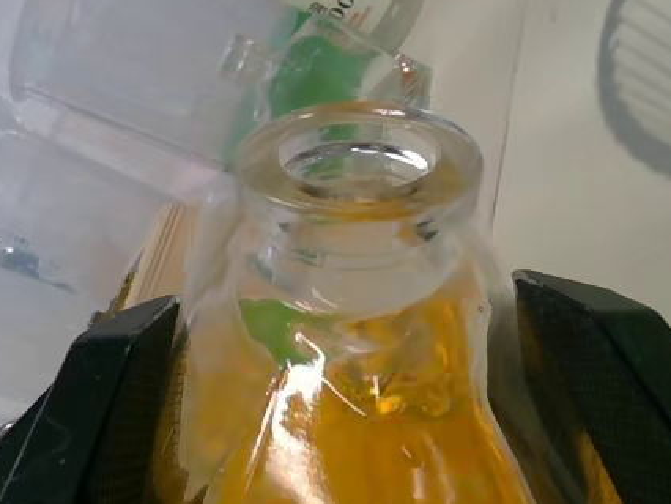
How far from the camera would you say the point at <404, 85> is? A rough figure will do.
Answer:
38 cm
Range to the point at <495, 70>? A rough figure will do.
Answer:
32 cm
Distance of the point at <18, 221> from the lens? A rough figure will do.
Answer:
38 cm
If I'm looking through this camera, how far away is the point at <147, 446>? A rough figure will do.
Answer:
7 cm
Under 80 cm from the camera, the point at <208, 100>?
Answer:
Yes
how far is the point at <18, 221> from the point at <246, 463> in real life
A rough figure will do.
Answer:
36 cm
